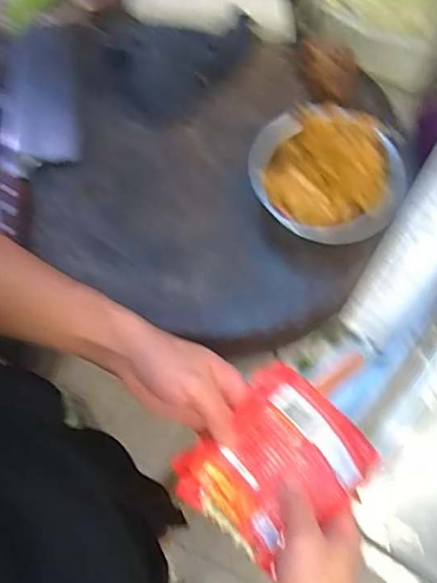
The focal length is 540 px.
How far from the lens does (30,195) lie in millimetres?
690

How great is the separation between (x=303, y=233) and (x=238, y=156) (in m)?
0.149

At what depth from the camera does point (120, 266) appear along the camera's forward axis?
0.647 m

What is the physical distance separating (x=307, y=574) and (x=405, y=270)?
409mm

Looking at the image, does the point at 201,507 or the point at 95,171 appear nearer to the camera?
the point at 201,507

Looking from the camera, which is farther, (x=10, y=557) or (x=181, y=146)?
(x=181, y=146)

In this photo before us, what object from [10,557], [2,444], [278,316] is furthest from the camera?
[278,316]

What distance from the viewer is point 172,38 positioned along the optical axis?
2.396 feet

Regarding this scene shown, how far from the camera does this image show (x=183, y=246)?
65.2 cm

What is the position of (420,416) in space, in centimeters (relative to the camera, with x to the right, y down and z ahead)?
(23.1, 14.2, 58.0)

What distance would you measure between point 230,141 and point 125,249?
182 millimetres

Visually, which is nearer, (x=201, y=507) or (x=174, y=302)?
(x=201, y=507)

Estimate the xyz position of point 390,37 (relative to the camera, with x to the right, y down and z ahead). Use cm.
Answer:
(22.8, -31.9, 76.3)

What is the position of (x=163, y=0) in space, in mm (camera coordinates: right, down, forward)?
(-58, -338, 754)

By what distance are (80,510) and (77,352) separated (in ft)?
0.421

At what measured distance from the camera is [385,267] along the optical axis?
2.125ft

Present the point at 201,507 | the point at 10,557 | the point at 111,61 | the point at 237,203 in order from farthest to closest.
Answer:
1. the point at 111,61
2. the point at 237,203
3. the point at 201,507
4. the point at 10,557

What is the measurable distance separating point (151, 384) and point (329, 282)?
10.84 inches

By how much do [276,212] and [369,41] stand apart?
0.329 metres

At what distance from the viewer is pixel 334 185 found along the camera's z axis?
23.14 inches

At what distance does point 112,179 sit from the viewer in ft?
2.296

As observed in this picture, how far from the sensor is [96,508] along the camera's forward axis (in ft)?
1.410

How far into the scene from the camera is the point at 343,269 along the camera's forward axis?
61.8 centimetres
